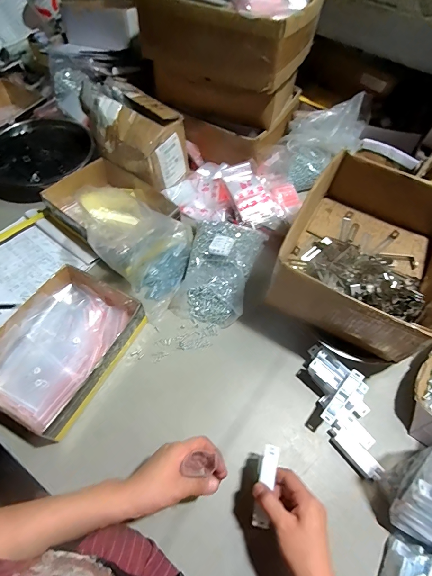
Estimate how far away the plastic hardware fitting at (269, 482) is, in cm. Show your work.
Endpoints: (271, 444), (259, 528)
Real span ~ 11.6 cm
Apparent span = sqrt((271 - 259)**2 + (528 - 444)**2) = 85 px
Focal length ~ 330 px
Distance = focal length * real span / apparent span = 330 * 11.6 / 85 = 45.0 cm
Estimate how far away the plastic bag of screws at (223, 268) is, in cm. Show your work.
Endpoints: (233, 223), (201, 323)
Real span ~ 21.1 cm
Apparent span = sqrt((233 - 201)**2 + (323 - 223)**2) = 105 px
Distance = focal length * real span / apparent span = 330 * 21.1 / 105 = 66.3 cm
